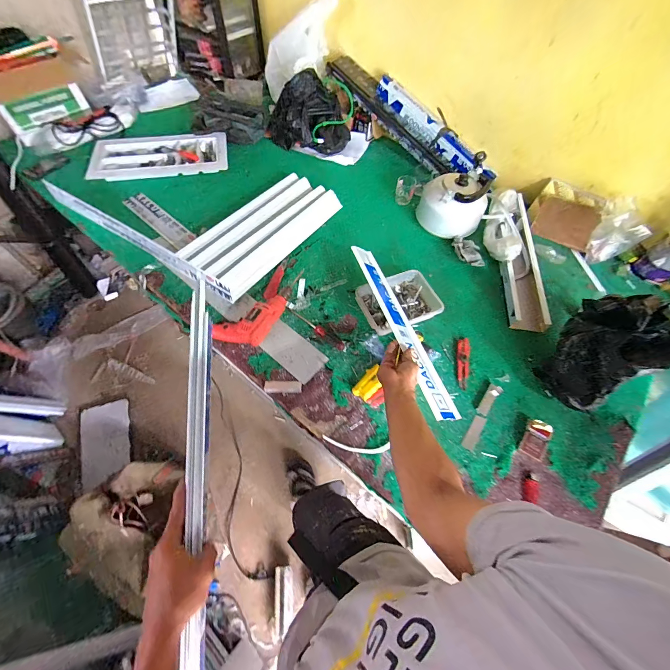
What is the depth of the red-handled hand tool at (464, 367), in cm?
89.5
